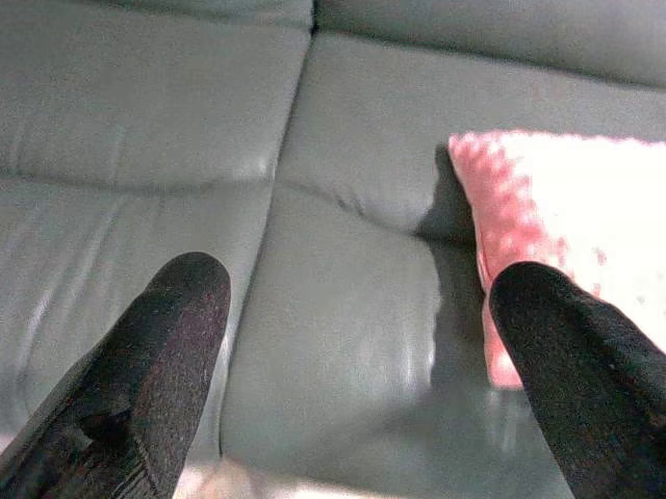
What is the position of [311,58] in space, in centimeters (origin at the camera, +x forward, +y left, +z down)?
(52.7, 3.3, -23.7)

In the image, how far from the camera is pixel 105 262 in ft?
1.101

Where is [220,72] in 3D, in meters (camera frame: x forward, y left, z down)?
(0.472, 0.132, -0.197)

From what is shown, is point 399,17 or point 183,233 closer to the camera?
point 183,233

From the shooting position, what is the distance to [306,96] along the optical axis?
484 millimetres

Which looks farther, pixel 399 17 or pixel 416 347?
pixel 399 17

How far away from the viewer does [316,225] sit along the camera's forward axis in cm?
38.5

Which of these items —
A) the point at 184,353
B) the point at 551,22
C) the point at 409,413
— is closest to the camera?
the point at 184,353

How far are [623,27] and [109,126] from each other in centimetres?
60.4

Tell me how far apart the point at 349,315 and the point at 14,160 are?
13.57 inches

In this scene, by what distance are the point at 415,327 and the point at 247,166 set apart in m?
0.223

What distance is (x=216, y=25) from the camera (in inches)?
20.45

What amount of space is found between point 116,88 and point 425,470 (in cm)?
45.7

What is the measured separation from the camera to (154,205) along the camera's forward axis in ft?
1.240

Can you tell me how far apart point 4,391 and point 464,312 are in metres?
0.350

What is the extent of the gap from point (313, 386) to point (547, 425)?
24.8cm

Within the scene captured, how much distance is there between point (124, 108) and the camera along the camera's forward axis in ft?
1.382

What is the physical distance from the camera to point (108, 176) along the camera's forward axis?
1.302 ft

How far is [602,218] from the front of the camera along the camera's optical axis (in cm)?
30.2

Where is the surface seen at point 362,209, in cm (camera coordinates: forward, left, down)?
(40.8, -2.3, -3.7)

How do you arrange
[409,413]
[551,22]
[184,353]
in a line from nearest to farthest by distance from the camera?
[184,353] < [409,413] < [551,22]

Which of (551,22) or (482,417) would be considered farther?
(551,22)

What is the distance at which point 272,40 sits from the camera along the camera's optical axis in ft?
1.723
